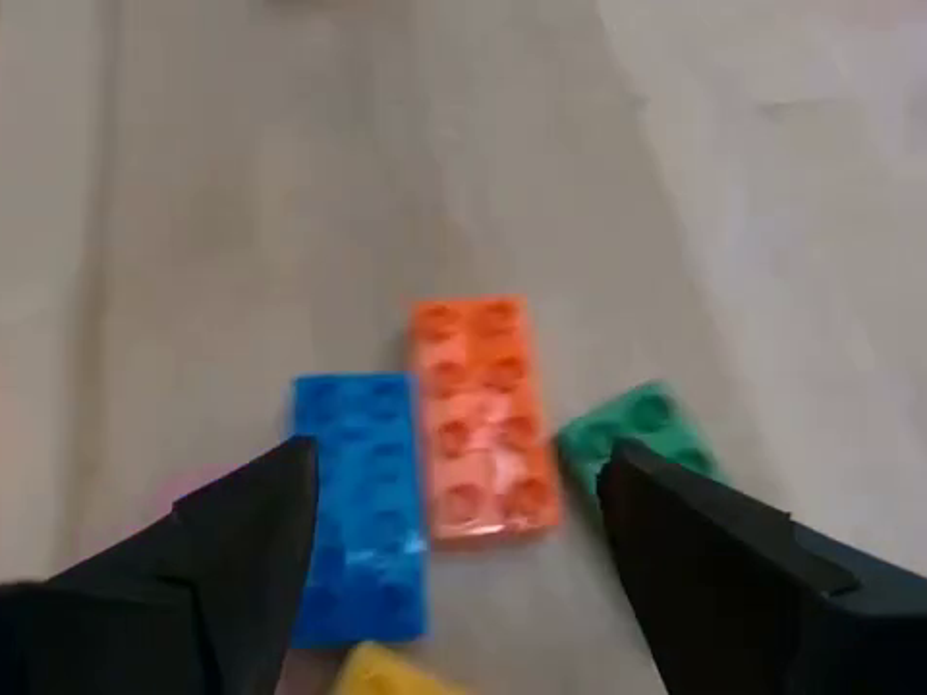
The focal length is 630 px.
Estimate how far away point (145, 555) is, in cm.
6.3
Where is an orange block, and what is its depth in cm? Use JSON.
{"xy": [491, 473], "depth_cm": 15.4}
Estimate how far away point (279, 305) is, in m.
0.19
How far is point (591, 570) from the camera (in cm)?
16.5
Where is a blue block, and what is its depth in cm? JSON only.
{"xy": [362, 601], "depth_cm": 14.2}
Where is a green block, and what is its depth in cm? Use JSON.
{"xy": [642, 416], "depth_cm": 16.1}
